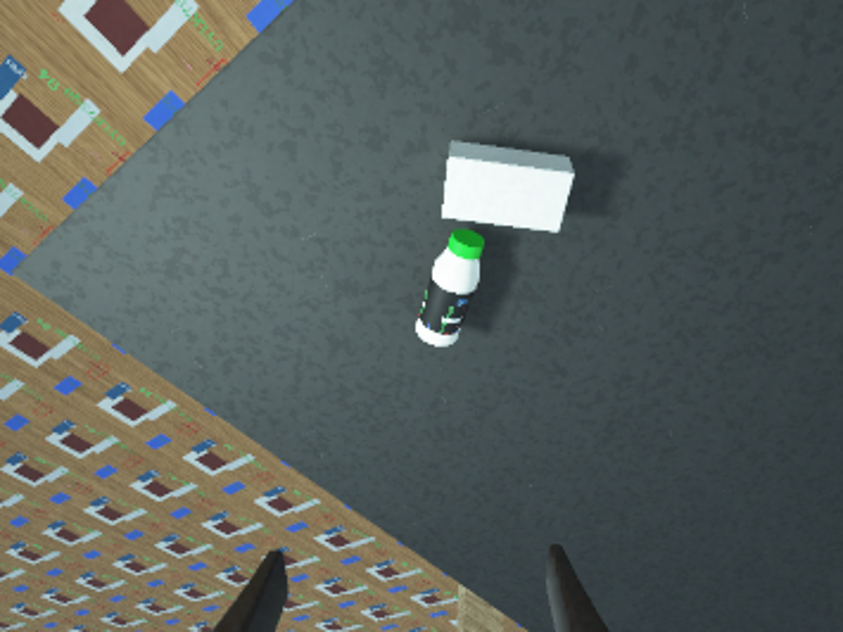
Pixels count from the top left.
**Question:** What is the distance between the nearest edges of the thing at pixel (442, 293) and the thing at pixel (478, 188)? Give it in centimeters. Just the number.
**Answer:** 2.2

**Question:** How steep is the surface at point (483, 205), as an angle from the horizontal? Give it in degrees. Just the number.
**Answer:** 0

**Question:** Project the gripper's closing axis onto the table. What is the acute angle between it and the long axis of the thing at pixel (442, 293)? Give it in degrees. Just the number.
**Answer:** 74

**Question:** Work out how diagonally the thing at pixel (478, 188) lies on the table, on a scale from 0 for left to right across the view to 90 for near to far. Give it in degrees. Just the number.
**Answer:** 4

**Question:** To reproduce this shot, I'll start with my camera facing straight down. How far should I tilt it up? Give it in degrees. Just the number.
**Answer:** 38

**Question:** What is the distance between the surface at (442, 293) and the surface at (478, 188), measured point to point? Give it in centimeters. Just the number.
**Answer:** 10.3

